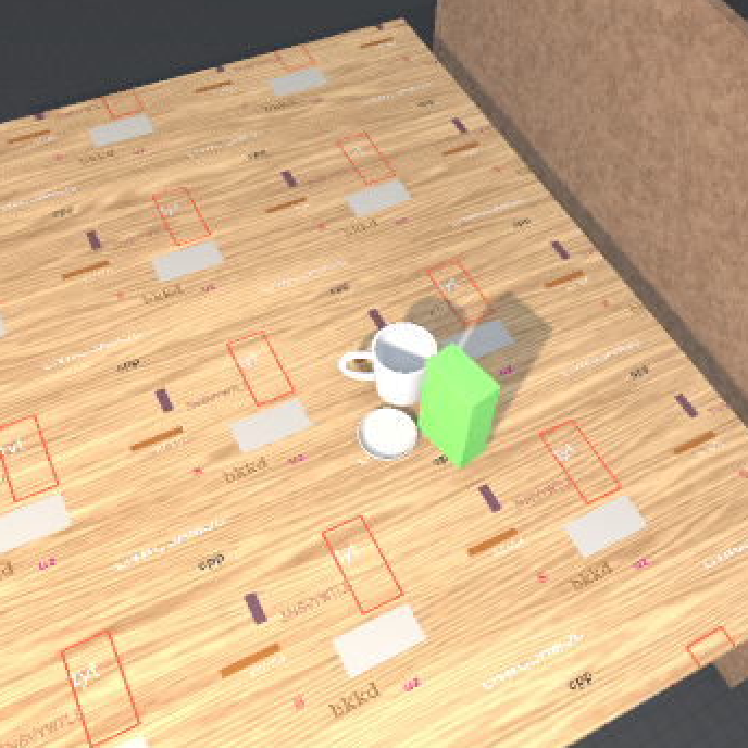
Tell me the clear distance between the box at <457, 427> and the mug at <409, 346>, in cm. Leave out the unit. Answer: 2.2
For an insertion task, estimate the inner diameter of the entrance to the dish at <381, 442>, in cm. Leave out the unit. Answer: 7.2
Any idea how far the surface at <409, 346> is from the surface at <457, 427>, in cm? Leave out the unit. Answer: 16.0
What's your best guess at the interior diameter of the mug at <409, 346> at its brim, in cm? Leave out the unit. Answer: 7.4
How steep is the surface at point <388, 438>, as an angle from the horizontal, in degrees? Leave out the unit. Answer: 0
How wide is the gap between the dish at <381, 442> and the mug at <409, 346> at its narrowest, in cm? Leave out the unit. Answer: 1.2
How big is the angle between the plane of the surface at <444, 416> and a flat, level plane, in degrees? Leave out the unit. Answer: 90
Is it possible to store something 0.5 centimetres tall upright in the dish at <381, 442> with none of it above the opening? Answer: yes
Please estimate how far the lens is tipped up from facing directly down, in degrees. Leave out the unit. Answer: 34
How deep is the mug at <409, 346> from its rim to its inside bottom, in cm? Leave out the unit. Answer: 7.8
